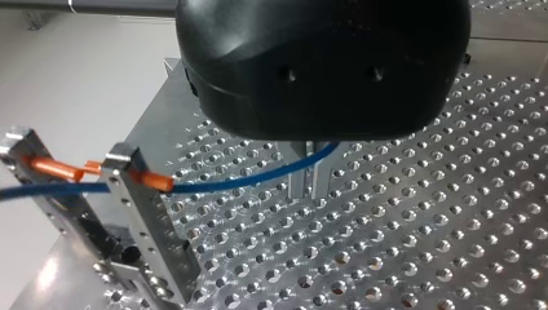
**Question:** The surface at x=75, y=173 is how far from the surface at x=484, y=238?
**Answer:** 24.3 cm

**Question:** Looking at this photo, what's the depth of the surface at x=168, y=154?
**Answer:** 31.9 cm

**Question:** What's the distance between the surface at x=256, y=270 and the surface at x=168, y=154?
**Answer:** 12.9 cm

